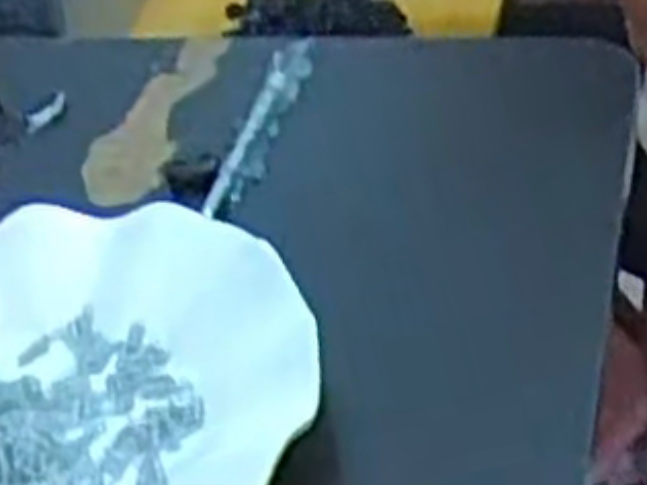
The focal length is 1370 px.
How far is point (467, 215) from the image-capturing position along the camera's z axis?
672 millimetres

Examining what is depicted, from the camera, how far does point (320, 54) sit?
60.0 centimetres

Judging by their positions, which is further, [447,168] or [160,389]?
[447,168]

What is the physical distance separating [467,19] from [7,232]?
792mm

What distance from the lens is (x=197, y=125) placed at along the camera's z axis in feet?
1.898

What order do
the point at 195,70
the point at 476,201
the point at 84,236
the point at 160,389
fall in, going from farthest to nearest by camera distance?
1. the point at 476,201
2. the point at 195,70
3. the point at 84,236
4. the point at 160,389

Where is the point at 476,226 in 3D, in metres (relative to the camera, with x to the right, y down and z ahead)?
(0.076, -0.008, 0.678)

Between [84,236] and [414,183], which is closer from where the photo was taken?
[84,236]

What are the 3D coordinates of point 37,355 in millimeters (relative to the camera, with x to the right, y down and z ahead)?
(-93, 37, 461)

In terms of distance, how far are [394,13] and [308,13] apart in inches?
2.77

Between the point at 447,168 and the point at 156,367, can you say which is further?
the point at 447,168

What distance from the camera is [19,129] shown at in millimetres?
589

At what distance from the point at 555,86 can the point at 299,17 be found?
51.2 cm

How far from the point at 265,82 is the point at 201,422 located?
18.9 cm

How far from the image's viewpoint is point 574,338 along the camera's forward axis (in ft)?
2.432

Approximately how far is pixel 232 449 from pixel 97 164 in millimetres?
193

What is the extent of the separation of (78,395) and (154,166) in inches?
5.47

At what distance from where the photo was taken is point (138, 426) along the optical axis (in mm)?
428

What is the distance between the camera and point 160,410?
0.431 meters

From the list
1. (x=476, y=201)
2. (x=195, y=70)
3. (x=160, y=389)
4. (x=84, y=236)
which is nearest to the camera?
(x=160, y=389)

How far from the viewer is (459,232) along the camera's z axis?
2.221 ft

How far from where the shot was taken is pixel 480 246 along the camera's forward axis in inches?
27.06

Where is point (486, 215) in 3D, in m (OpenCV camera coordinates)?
(0.081, -0.013, 0.675)
